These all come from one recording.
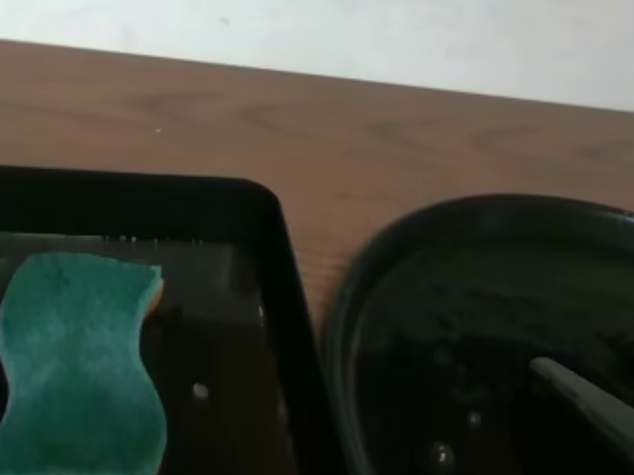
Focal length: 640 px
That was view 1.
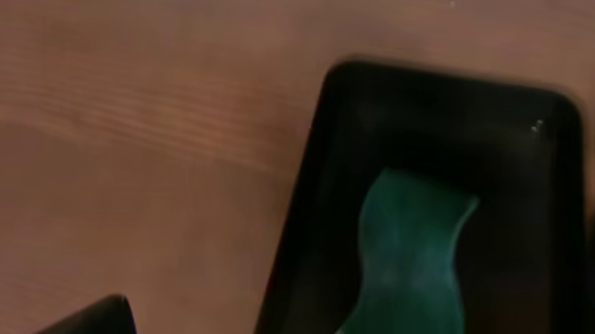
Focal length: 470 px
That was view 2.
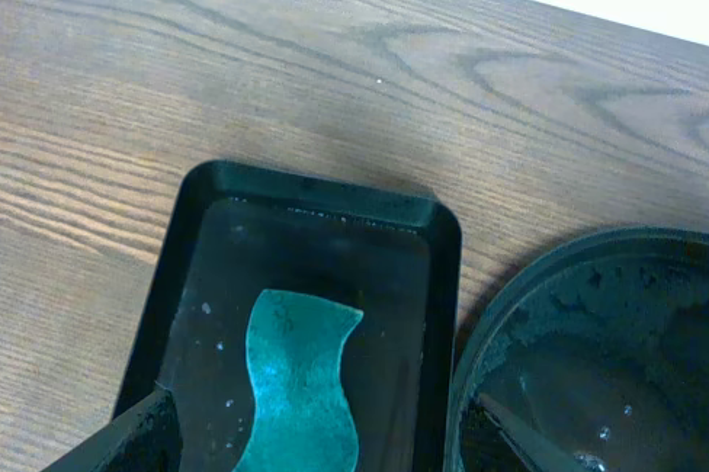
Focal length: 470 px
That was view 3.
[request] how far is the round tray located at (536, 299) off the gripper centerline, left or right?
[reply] Just about 154 mm to the right.
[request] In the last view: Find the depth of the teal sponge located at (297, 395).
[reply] Looks like 274 mm.
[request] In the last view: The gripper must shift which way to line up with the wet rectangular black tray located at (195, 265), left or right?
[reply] Left, no doubt.
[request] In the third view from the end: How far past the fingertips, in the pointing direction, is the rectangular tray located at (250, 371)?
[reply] 158 mm or so.
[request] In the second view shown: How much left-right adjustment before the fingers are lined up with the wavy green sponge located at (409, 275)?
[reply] Best guess: 30 mm to the right.
